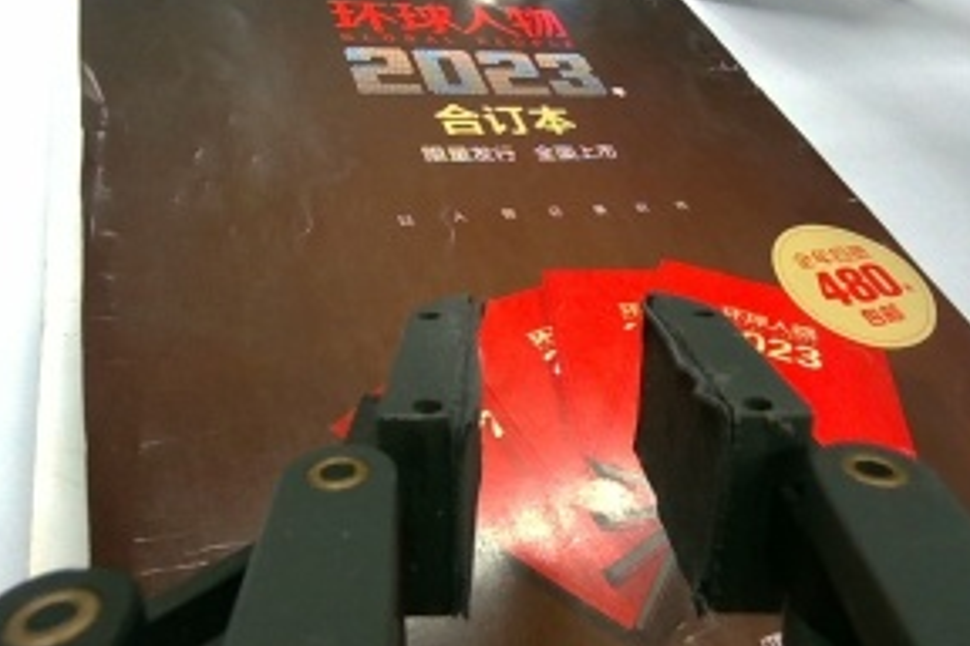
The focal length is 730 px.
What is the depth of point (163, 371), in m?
0.131
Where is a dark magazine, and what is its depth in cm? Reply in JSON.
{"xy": [463, 220], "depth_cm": 17.6}
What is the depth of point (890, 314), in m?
0.190
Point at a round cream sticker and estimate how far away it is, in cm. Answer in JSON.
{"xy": [853, 284], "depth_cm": 19.5}
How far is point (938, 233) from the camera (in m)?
0.228
